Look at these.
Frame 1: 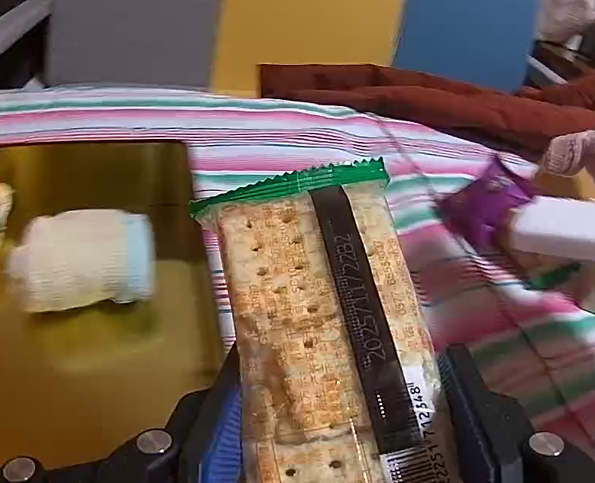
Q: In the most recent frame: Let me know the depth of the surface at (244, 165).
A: 14.6 inches
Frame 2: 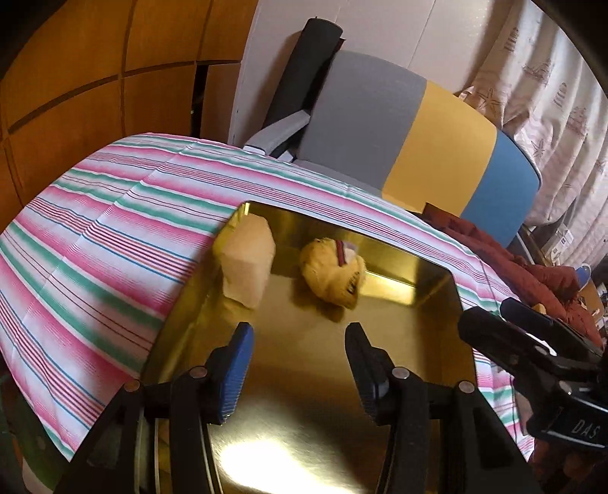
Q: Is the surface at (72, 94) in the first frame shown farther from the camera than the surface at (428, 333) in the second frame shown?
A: yes
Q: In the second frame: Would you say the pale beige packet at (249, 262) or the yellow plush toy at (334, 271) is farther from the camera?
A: the yellow plush toy
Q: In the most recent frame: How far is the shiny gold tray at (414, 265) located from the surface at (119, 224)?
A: 15.4 inches
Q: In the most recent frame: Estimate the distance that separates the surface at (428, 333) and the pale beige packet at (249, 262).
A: 9.0 inches
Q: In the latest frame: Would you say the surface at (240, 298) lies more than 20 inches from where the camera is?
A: no
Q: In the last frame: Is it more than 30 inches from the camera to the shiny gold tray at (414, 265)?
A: no
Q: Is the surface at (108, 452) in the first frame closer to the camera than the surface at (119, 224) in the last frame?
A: yes
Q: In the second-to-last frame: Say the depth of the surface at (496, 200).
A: 12.8 inches
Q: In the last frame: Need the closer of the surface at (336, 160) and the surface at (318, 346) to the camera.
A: the surface at (318, 346)
